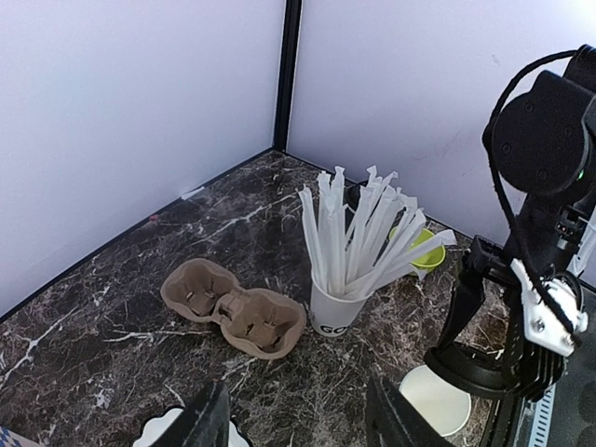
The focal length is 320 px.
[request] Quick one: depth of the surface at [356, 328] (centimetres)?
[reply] The surface at [356, 328] appears at a camera distance of 47.3 centimetres.
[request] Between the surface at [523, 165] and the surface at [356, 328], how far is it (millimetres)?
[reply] As the crow flies, the surface at [356, 328] to the surface at [523, 165] is 389 millimetres.
